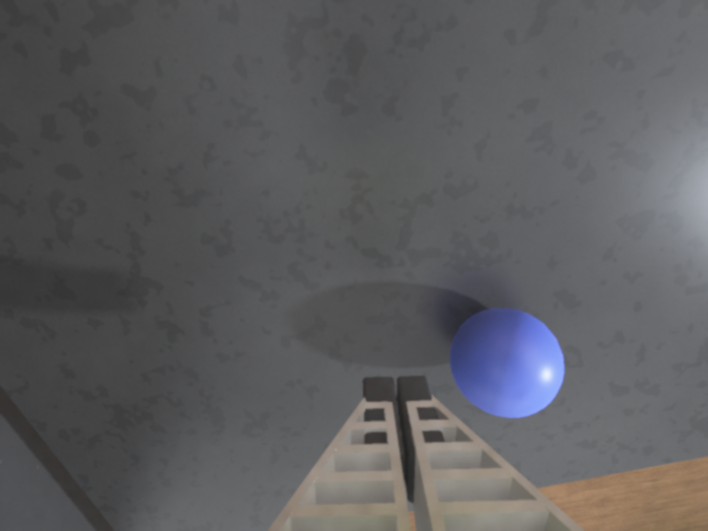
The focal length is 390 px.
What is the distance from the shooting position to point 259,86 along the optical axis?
13.7 centimetres

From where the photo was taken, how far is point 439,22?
5.09 inches

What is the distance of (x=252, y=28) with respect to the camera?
0.426ft

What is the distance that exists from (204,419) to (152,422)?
0.026 meters

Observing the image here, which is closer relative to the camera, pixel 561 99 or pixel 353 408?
pixel 561 99

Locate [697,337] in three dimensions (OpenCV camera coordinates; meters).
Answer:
(0.159, 0.033, 0.178)

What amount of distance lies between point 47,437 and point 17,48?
182 mm

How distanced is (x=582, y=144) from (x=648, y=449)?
17.1 cm

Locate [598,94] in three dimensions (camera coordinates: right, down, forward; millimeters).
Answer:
(87, -61, 138)

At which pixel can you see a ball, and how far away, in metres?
[506,362], 0.137 metres

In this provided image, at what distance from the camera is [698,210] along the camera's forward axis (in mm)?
155

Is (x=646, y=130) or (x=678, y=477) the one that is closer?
(x=646, y=130)

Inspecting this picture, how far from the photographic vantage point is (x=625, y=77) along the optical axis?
0.446 feet

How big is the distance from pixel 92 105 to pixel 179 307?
0.276 ft

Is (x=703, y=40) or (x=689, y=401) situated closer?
(x=703, y=40)

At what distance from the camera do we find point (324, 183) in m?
0.150

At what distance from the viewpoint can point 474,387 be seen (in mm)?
144

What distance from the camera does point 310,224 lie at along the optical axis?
6.16 inches
